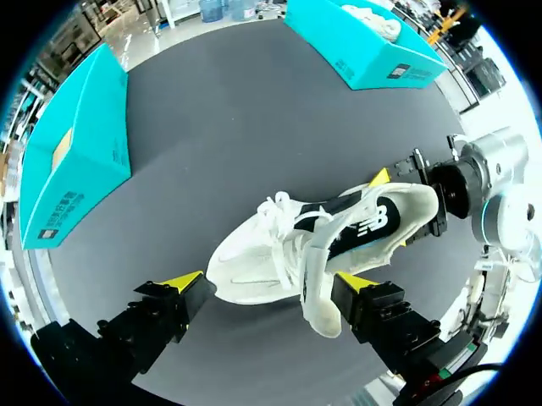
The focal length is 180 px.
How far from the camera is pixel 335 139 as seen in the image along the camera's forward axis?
0.256m

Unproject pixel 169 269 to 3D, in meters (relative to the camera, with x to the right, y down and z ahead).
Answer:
(-0.147, 0.091, 0.222)

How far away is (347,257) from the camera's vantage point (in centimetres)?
19.8

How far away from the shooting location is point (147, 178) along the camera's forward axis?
229mm

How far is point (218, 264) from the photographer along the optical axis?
0.601 ft

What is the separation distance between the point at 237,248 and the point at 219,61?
0.344 meters

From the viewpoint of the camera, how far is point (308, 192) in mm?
246

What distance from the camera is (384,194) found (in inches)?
8.48

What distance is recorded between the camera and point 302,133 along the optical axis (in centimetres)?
25.3

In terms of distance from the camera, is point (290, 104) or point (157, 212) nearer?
point (157, 212)

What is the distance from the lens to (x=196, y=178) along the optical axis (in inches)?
9.27

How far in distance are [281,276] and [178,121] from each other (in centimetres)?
27.2

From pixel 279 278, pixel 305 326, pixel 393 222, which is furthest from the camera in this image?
pixel 305 326

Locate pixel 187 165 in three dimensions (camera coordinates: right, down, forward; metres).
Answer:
(-0.119, -0.061, 0.236)

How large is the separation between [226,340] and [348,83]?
1.659ft

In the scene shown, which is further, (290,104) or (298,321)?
(290,104)

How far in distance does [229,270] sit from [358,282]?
0.134 metres
